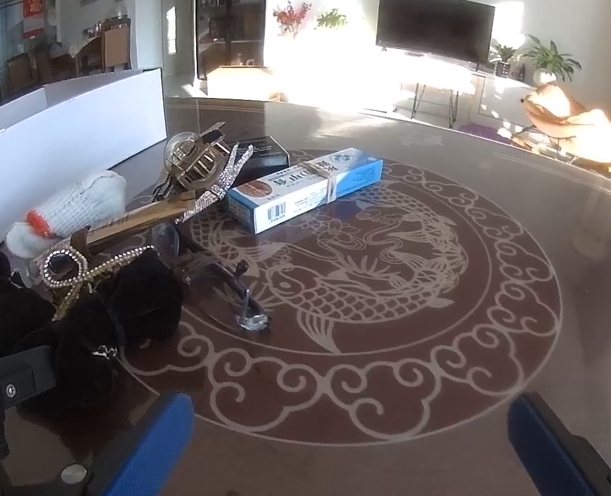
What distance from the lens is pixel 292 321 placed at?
20.6cm

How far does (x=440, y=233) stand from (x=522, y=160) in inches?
11.03

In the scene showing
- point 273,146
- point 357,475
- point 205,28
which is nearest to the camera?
point 357,475

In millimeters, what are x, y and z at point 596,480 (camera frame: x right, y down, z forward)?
(62, 50, 50)

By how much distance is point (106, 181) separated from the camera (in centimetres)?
27.2

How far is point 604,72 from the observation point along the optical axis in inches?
76.41

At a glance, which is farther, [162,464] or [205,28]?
[205,28]

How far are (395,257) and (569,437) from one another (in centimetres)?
19.3

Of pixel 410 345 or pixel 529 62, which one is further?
pixel 529 62

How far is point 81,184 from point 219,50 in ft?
12.449

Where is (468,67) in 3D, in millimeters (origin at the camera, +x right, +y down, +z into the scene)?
(1212, -1446, 2471)

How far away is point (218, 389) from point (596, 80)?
3211mm

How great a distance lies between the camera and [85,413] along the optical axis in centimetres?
15.2

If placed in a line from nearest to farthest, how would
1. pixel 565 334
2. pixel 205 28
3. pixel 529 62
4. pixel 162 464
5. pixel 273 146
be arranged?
pixel 162 464
pixel 565 334
pixel 273 146
pixel 529 62
pixel 205 28

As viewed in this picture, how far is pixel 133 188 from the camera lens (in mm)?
347

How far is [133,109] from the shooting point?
0.379 metres

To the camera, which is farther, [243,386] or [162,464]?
[243,386]

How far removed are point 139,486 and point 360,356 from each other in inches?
5.31

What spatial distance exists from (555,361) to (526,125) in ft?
9.177

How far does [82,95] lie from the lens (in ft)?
0.995

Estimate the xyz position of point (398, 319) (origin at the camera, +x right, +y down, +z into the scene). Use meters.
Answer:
(0.053, 0.041, 0.206)

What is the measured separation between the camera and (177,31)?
391.5 cm

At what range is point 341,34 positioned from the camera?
287.6cm
